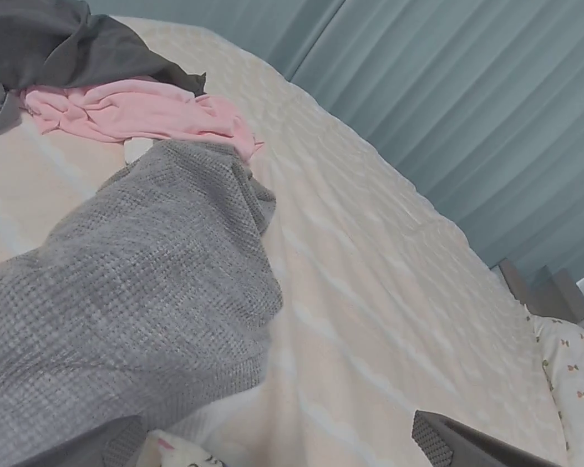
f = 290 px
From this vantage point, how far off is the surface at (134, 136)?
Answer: Approximately 0.266 meters
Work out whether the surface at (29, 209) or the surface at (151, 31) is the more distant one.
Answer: The surface at (151, 31)
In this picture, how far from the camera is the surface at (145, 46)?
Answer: Approximately 0.296 meters
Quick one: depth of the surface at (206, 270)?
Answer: Approximately 0.138 meters
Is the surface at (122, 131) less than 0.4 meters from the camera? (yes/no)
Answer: Yes
